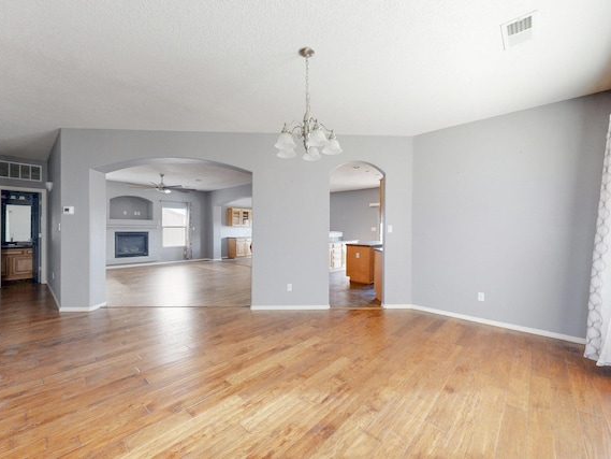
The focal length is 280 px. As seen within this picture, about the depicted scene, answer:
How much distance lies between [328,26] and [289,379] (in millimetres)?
2745

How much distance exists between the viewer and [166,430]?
66.4 inches

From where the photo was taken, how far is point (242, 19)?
77.1 inches

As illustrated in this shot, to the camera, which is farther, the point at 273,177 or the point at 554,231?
the point at 273,177

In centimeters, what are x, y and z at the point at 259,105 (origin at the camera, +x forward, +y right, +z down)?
(333, -56, -149)

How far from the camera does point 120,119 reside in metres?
3.74

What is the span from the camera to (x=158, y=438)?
1625mm

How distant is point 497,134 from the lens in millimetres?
3624

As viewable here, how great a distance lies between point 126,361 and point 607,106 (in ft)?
18.0

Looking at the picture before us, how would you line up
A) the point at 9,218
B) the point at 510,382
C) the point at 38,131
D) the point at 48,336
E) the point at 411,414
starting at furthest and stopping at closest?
the point at 9,218 > the point at 38,131 > the point at 48,336 > the point at 510,382 > the point at 411,414

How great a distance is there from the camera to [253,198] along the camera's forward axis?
4.25 metres

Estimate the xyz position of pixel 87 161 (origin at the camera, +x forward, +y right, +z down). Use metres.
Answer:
(4.06, -3.23, -1.00)

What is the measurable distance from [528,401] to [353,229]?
26.7 feet

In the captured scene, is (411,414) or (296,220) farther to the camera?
(296,220)

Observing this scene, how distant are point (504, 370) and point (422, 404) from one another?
106cm

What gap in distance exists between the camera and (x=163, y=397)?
2.02m

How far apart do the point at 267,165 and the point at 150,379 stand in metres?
3.08

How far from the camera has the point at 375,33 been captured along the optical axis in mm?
2110

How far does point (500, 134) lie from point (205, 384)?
14.2 ft

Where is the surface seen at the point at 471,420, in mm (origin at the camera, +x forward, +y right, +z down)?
(1829, 1085, 1249)

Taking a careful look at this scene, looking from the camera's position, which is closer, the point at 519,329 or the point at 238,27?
the point at 238,27

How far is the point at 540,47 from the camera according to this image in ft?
7.42

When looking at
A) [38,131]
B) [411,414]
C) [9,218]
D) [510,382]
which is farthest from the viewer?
[9,218]
